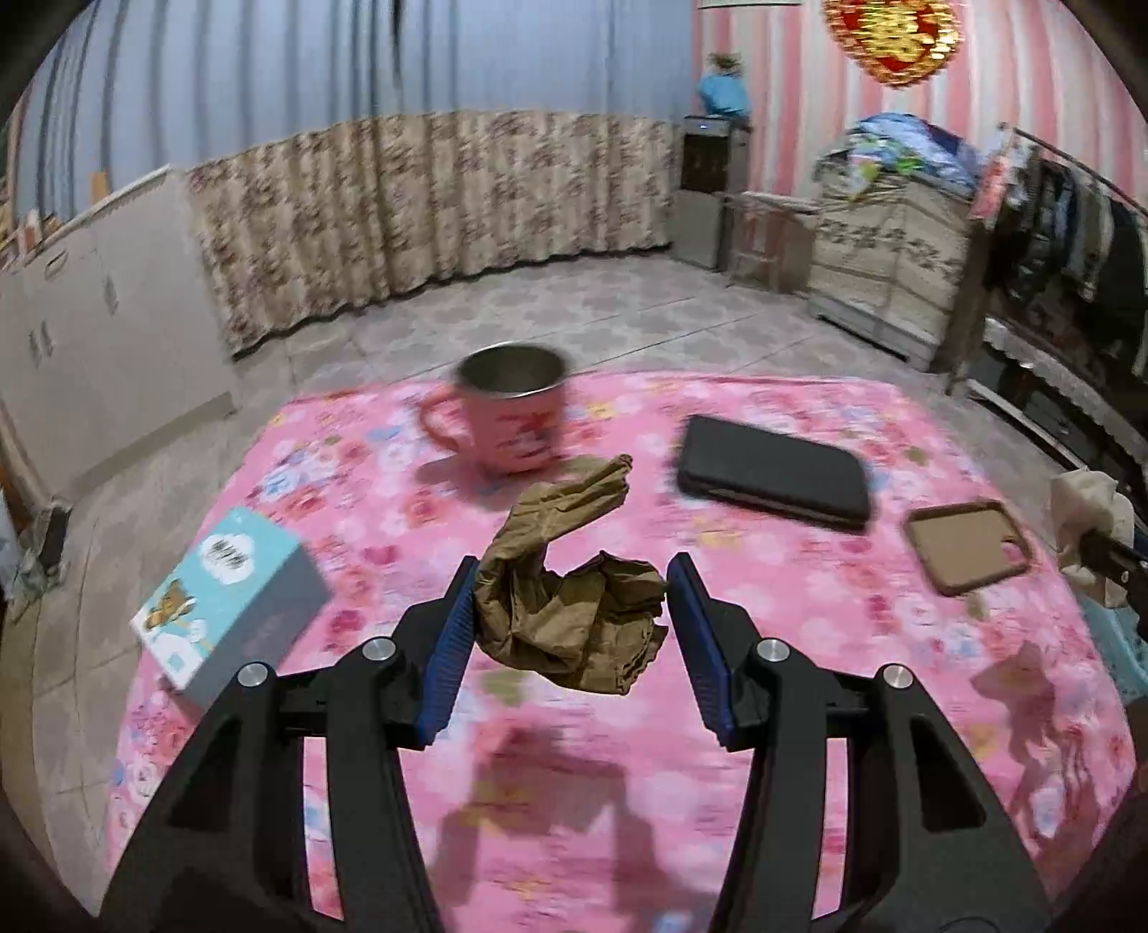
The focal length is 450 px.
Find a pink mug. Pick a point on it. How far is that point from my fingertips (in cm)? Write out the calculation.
Where the fingertips would meet: pixel (573, 572), depth ≈ 13.1 cm
Pink mug: pixel (500, 380), depth ≈ 31.0 cm
Ahead = object depth - fingertip depth = 31.0 - 13.1 = 17.9 cm
Right of the fingertips ≈ -5.2 cm
Down from the fingertips ≈ -8.9 cm
Total distance = √(ahead² + right² + down²) = √(17.9² + (-5.2)² + (-8.9)²) = 20.7 cm
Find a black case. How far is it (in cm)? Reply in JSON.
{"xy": [731, 461], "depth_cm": 29.7}
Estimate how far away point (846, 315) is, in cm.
182.7
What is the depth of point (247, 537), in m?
0.191
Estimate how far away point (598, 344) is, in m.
1.592
